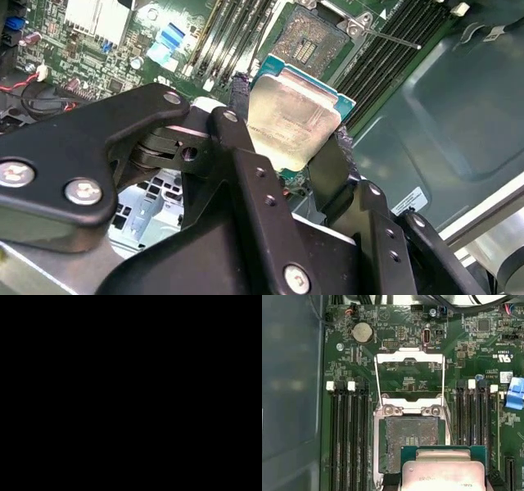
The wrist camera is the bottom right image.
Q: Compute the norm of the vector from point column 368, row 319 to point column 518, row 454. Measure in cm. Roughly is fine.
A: 20 cm
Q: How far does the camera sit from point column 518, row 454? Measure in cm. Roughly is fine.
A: 29 cm
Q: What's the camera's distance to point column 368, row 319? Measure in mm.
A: 303 mm
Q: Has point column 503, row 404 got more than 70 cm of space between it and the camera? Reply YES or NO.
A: NO
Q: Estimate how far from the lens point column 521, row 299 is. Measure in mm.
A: 293 mm
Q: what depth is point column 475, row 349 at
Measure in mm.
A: 290 mm
